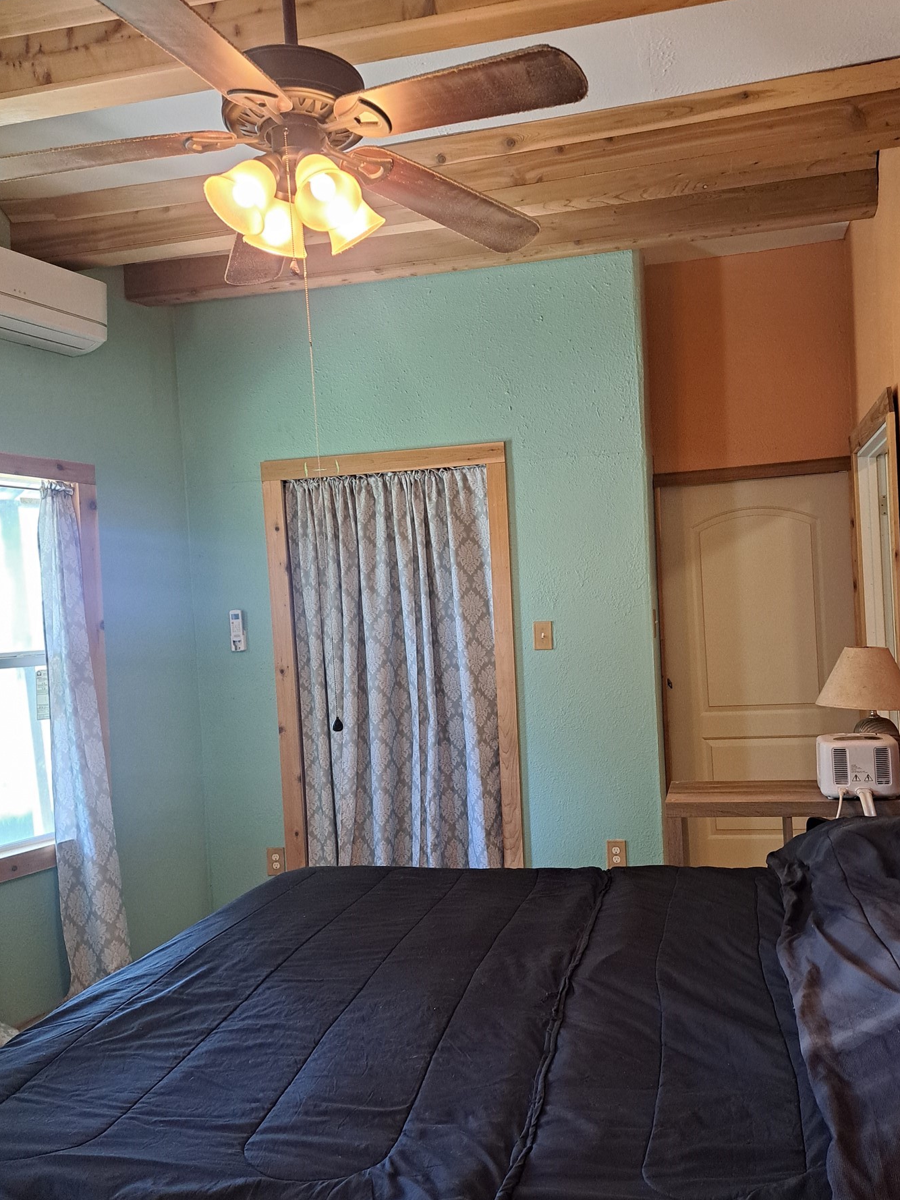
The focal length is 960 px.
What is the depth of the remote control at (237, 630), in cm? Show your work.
Edges: (236, 609), (238, 651)
Real size parallel to the image plane ~ 18.8 cm
Apparent size = sqrt((238 - 236)**2 + (651 - 609)**2) = 42 px
Depth = focal length * real size / apparent size = 960 * 18.8 / 42 = 429.7 cm
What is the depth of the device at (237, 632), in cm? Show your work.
Edges: (236, 609), (238, 651)
Real size parallel to the image plane ~ 19.0 cm
Apparent size = sqrt((238 - 236)**2 + (651 - 609)**2) = 42 px
Depth = focal length * real size / apparent size = 960 * 19.0 / 42 = 434.3 cm
